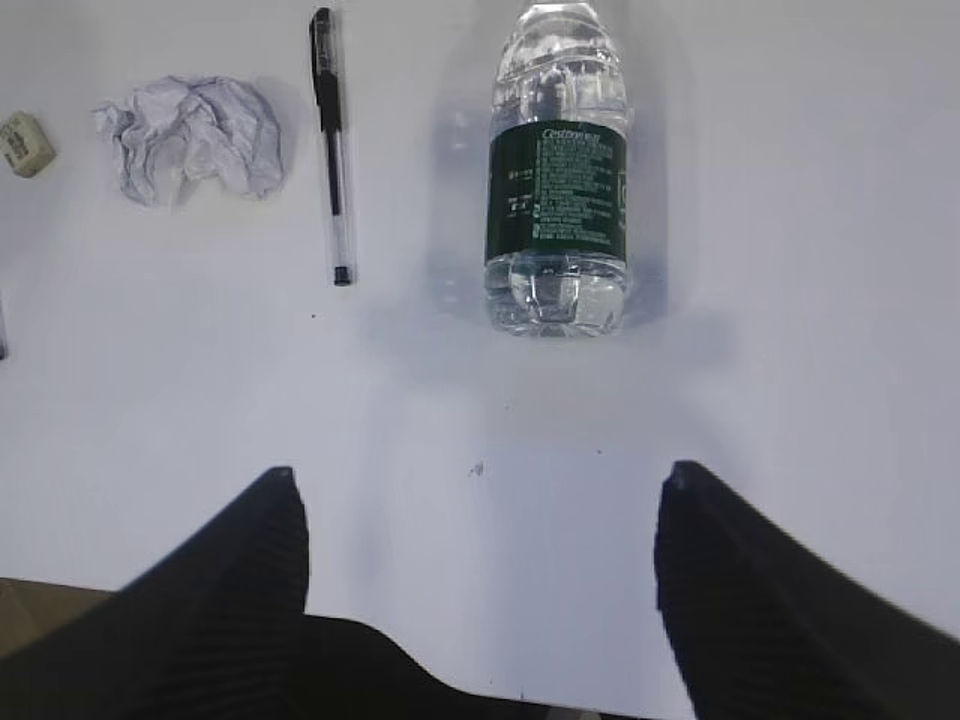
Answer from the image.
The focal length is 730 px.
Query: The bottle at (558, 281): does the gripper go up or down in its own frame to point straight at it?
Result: Down.
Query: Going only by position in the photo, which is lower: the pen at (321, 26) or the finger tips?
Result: The finger tips.
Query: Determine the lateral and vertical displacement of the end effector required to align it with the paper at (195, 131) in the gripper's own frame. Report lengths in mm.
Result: 131 millimeters to the left, then 13 millimeters up.
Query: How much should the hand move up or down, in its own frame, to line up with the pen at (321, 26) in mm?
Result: 58 millimeters up.
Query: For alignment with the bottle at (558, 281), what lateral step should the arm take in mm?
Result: 36 millimeters to the right.
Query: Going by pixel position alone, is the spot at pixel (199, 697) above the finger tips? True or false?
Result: False.
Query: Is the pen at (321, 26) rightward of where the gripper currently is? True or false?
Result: False.
